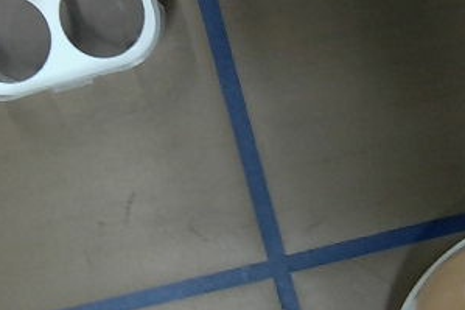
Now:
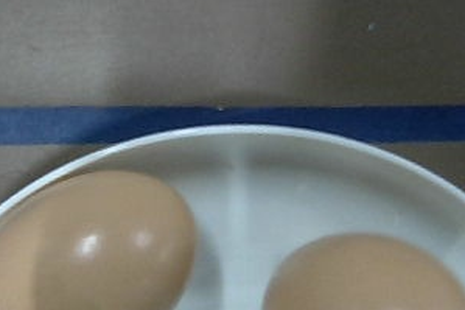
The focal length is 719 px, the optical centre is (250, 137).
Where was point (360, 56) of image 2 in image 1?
out of view
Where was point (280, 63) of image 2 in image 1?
out of view
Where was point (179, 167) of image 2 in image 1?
out of view
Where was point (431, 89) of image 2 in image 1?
out of view
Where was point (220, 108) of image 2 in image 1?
out of view
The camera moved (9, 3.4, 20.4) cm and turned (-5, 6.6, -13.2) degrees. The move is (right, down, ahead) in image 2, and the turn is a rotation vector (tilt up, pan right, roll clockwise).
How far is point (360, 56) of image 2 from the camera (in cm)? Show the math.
Match in image 1: out of view, so can't triangulate
Depth by eye ≈ 18.0 cm
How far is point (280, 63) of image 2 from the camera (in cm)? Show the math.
Match in image 1: out of view, so can't triangulate
Depth by eye ≈ 18.0 cm
